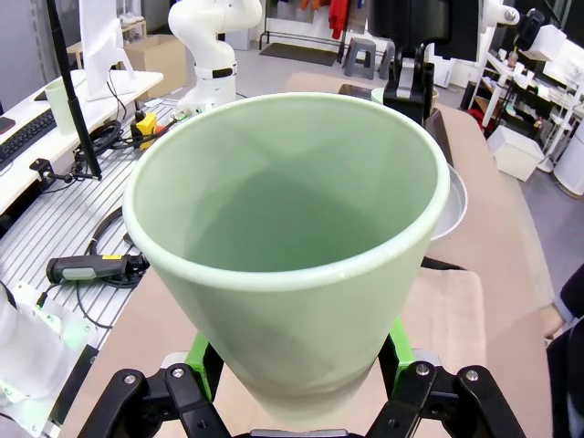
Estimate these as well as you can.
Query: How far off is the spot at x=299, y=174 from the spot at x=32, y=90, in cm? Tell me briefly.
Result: Measured in 3D, the distance from the spot at x=32, y=90 to the spot at x=299, y=174 is 326.8 centimeters.
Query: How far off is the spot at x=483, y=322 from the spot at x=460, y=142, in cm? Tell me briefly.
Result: Measured in 3D, the distance from the spot at x=460, y=142 to the spot at x=483, y=322 is 53.9 centimeters.
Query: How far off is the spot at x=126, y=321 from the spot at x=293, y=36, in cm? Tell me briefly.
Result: Measured in 3D, the distance from the spot at x=293, y=36 to the spot at x=126, y=321 is 448.2 centimeters.
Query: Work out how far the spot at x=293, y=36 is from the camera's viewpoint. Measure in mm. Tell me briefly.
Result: The spot at x=293, y=36 lies at roughly 3955 millimeters from the camera.
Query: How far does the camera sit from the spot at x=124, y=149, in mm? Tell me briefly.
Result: The spot at x=124, y=149 is at a depth of 816 millimeters.
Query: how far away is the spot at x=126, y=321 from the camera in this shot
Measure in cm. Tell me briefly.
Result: The spot at x=126, y=321 lies at roughly 36.4 centimeters from the camera.
